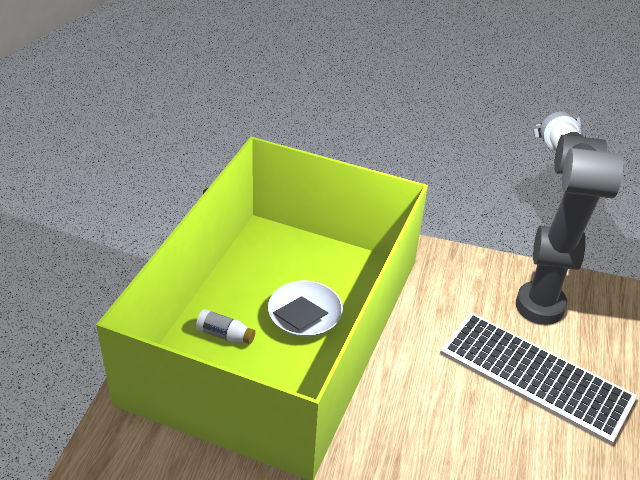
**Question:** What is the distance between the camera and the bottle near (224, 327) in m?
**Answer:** around 1.64 meters

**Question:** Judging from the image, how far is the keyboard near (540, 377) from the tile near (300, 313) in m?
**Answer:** around 0.49 meters

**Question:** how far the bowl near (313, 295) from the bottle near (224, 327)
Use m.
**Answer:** around 0.21 meters

